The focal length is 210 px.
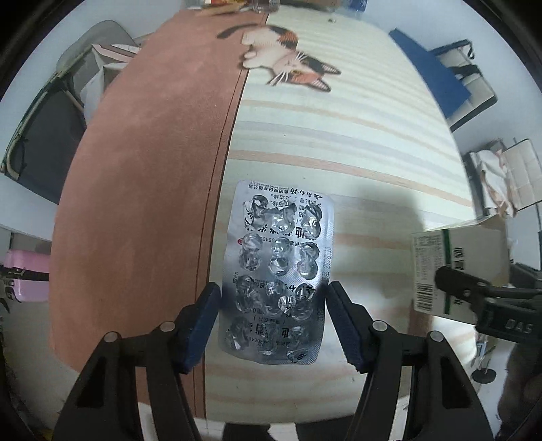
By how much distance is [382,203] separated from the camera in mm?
201

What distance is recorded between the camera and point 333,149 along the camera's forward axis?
20.9 cm

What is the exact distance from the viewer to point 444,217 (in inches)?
8.19

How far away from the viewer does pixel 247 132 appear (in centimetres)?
20.4

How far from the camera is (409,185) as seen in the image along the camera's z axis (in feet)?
0.692

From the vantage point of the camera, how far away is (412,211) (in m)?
0.204

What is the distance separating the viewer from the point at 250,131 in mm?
204

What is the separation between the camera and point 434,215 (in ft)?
0.678
